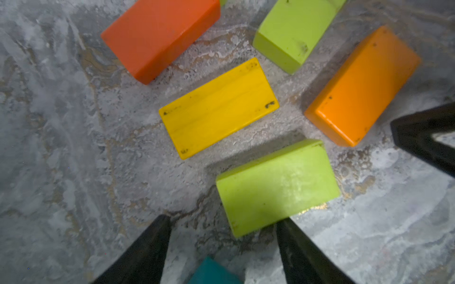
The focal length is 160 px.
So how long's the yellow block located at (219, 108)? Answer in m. The actual length of the yellow block located at (219, 108) is close to 0.057 metres.
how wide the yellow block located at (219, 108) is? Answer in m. Edge to edge, the yellow block located at (219, 108) spans 0.028 metres.
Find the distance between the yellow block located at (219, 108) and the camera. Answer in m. From the lens, the yellow block located at (219, 108) is about 0.082 metres away.
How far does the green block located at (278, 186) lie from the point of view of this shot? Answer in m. The distance between the lens and the green block located at (278, 186) is 0.082 metres.
